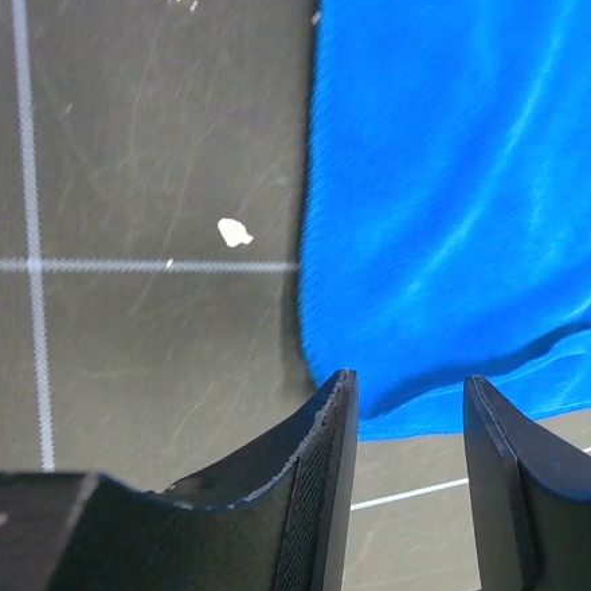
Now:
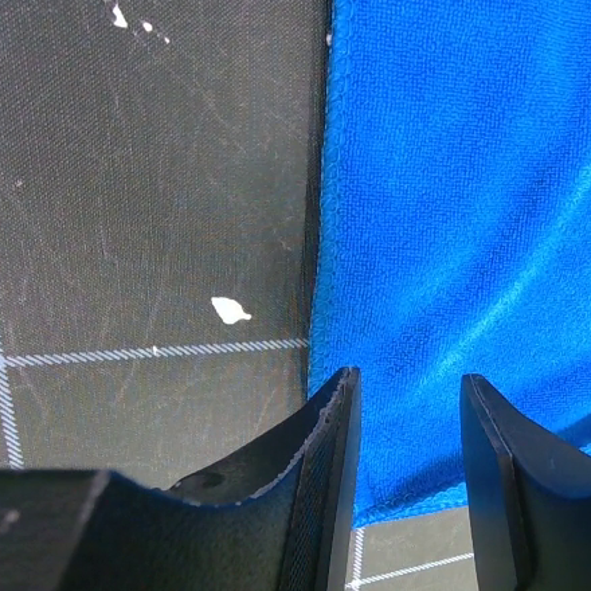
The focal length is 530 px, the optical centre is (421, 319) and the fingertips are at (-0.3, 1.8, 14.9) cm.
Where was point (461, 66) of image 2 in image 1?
[415, 43]
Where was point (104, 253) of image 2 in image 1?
[132, 174]
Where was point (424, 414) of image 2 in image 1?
[395, 335]
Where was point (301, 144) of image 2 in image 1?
[294, 95]
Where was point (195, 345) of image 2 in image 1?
[204, 262]
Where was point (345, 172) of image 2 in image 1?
[329, 119]
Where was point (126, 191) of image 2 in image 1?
[156, 122]
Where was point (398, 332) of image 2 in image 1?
[373, 257]
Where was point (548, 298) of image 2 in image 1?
[490, 238]
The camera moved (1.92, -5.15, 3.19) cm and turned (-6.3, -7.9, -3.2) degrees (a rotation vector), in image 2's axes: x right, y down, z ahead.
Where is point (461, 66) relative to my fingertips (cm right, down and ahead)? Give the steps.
Match in image 1: (415, 43)
Lens distortion: small
With the camera's turn undone = (415, 43) rotated by (6.3, 7.9, 3.2) degrees = (509, -37)
Parallax in y = -37 - 66 = -103 px
Pixels from centre = -37 - 319 = -356 px
Depth = (focal length * move down - pixels from centre * move ahead) / parallax = (530 * (-5.15) - (-356) * 3.19) / (-103) = (-2729.5 - (-1135.64)) / (-103) = -1593.86 / (-103) = 15.5 cm
Right of the camera = (x - centre x) * depth / focal length = (461 - 421) * 15.5 / 530 = 1.2 cm
Down from the camera = (y - centre y) * depth / focal length = (66 - 319) * 15.5 / 530 = -7.4 cm
From the fingertips = (right, down, depth) - fingertips = (1.2, -7.4, 15.5) - (-0.3, 1.8, 14.9) = (1.5, -9.2, 0.6) cm
Between the fingers? no
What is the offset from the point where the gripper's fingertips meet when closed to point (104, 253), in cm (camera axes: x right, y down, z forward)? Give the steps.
Match in image 1: (132, 174)
Lens distortion: small
With the camera's turn undone = (132, 174) rotated by (6.3, 7.9, 3.2) degrees = (222, 107)
Parallax in y = 107 - 253 = -146 px
Pixels from centre = 107 - 319 = -212 px
Depth = (focal length * move down - pixels from centre * move ahead) / parallax = (530 * (-5.15) - (-212) * 3.19) / (-146) = (-2729.5 - (-676.28)) / (-146) = -2053.22 / (-146) = 14.1 cm
Right of the camera = (x - centre x) * depth / focal length = (104 - 421) * 14.1 / 530 = -8.4 cm
Down from the camera = (y - centre y) * depth / focal length = (253 - 319) * 14.1 / 530 = -1.8 cm
From the fingertips = (right, down, depth) - fingertips = (-8.4, -1.8, 14.1) - (-0.3, 1.8, 14.9) = (-8.1, -3.6, -0.8) cm
Between the fingers? no
